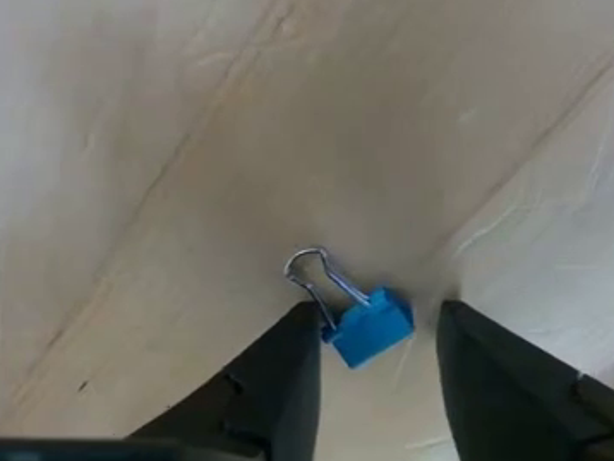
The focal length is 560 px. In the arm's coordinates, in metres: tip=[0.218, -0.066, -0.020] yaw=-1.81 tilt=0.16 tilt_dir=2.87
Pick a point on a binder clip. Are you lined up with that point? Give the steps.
Binder clip: at (369, 326)
Spot straight below the gripper: (363, 324)
Offset right in the image ≈ 0.000 m
Offset up in the image ≈ 0.004 m
Image right, in the arm's axes = (cos(yaw), sin(yaw)) = (cos(-1.81), sin(-1.81)) = (-0.237, -0.972)
Image up, in the arm's axes = (-sin(yaw), cos(yaw)) = (0.972, -0.237)
Move = offset right · image right + offset up · image up = 0.000 · (-0.237, -0.972) + 0.004 · (0.972, -0.237) = (0.004, -0.001) m
Target = tip + move = (0.218, -0.066) + (0.004, -0.001) = (0.222, -0.067) m
Length of the move = √(0.004² + (-0.001)²) = 0.004 m
Lined up (within 0.02 m)? 0.004 < 0.02, so yes
